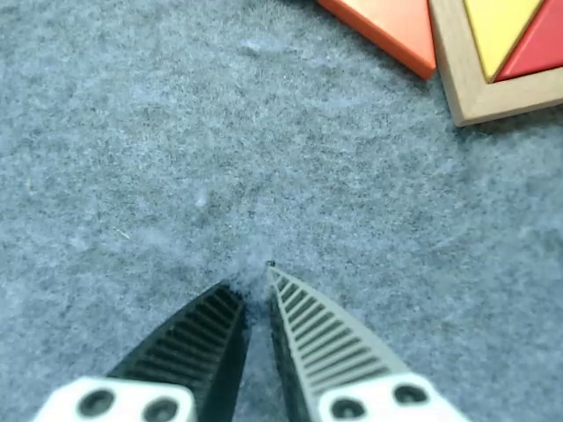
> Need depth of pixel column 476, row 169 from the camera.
12.9 centimeters.
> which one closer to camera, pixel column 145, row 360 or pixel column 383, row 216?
Pixel column 145, row 360.
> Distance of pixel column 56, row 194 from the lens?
14.2 centimeters.
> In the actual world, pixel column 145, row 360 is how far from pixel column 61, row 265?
7.2 centimeters.
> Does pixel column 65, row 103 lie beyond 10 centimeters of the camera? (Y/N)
Y.
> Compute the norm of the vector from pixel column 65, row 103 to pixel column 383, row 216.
12.0 centimeters.
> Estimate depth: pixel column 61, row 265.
13.9 centimeters.
